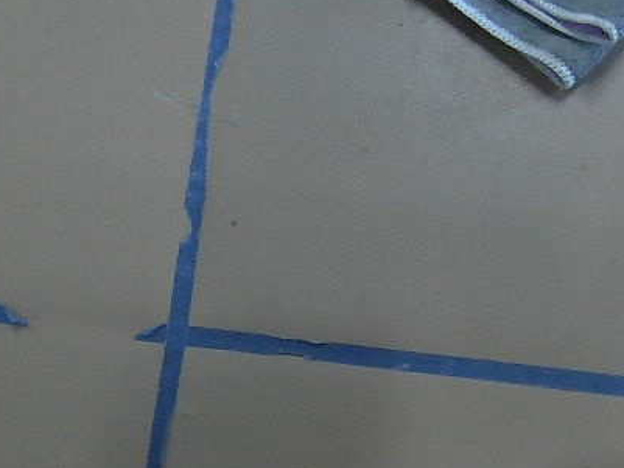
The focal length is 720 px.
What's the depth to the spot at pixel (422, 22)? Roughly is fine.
0.37 m
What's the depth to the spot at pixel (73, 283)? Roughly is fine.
0.37 m
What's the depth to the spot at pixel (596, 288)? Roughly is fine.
0.34 m
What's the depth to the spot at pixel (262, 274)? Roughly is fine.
0.36 m
